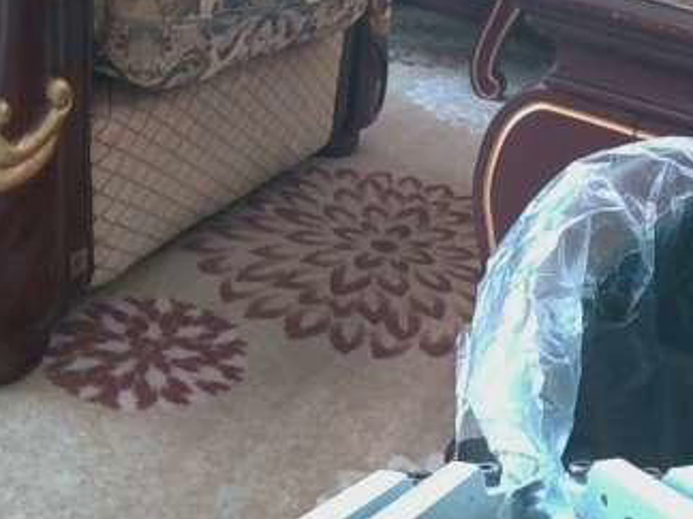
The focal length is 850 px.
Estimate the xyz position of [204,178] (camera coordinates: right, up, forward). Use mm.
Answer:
(-179, 105, 1129)

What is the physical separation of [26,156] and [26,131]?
23 mm

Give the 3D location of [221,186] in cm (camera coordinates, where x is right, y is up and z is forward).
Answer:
(-16.5, 9.9, 118.2)

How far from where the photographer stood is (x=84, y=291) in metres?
0.985

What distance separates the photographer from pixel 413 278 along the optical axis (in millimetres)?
1203

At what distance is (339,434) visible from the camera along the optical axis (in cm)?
89.6

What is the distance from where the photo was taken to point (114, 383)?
0.930m

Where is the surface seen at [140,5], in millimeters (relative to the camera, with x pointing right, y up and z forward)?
(-196, 247, 852)

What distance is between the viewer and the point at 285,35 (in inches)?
42.24

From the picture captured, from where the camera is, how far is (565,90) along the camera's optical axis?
25.45 inches

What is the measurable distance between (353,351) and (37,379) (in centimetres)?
34.4

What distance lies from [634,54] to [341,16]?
2.179ft

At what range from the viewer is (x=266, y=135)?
1.256 metres

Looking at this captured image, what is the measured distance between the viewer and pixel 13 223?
0.816 meters

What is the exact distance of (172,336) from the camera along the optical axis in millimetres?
1014

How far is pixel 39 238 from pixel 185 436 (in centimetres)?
23.7

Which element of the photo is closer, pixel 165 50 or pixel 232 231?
pixel 165 50

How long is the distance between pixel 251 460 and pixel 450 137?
1037 mm

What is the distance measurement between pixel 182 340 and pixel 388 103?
1.000 metres
